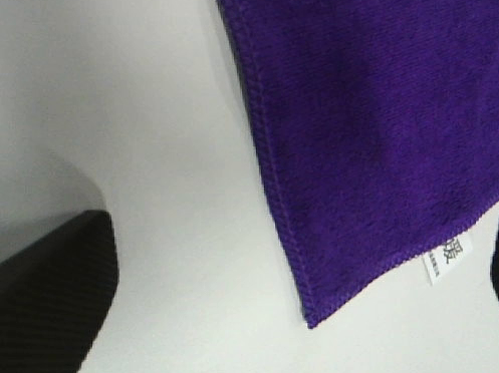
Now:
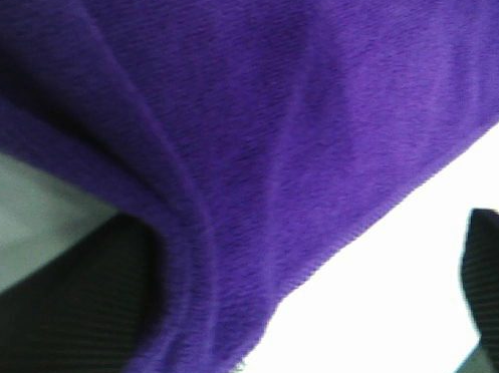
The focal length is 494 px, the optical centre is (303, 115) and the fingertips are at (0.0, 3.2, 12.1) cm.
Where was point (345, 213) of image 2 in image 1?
out of view
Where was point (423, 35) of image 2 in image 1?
out of view
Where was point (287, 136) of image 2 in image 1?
[495, 71]
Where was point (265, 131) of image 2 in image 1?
[482, 62]
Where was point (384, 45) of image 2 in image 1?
out of view
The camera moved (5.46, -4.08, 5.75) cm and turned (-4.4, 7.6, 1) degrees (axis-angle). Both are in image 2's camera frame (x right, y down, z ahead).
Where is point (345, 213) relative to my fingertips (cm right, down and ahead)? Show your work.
Same point in image 1: out of view, so can't triangulate
Depth: about 17.2 cm
Right of the camera = (x - centre x) * depth / focal length = (345 - 303) * 17.2 / 494 = 1.5 cm
Down from the camera = (y - centre y) * depth / focal length = (213 - 115) * 17.2 / 494 = 3.4 cm
Offset = (right, down, depth) - fingertips = (1.5, 3.4, 17.2) - (0.0, 3.2, 12.1) = (1.5, 0.2, 5.1) cm
Would closing now pinch that exact spot? no
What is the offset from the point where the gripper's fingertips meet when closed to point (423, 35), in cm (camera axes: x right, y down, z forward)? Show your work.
Same point in image 1: out of view, so can't triangulate
Depth: about 18.5 cm
Right of the camera = (x - centre x) * depth / focal length = (423 - 303) * 18.5 / 494 = 4.5 cm
Down from the camera = (y - centre y) * depth / focal length = (35 - 115) * 18.5 / 494 = -3.0 cm
Offset = (right, down, depth) - fingertips = (4.5, -3.0, 18.5) - (0.0, 3.2, 12.1) = (4.5, -6.2, 6.4) cm
Would closing now pinch that exact spot? no
